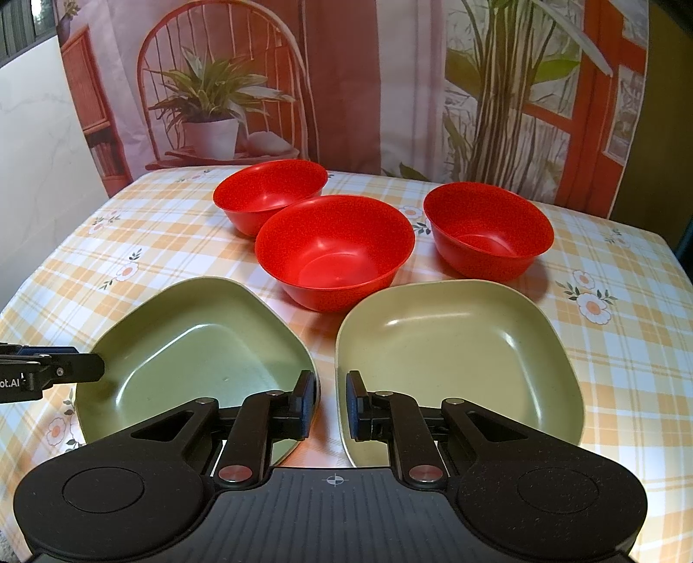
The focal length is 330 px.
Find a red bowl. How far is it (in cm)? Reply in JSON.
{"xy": [330, 251], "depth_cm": 29.4}
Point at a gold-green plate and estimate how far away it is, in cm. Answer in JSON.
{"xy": [475, 341], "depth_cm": 21.7}
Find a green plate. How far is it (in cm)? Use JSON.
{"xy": [203, 337], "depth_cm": 21.1}
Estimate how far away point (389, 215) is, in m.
0.261
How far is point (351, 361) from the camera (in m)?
0.207
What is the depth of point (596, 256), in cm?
27.9
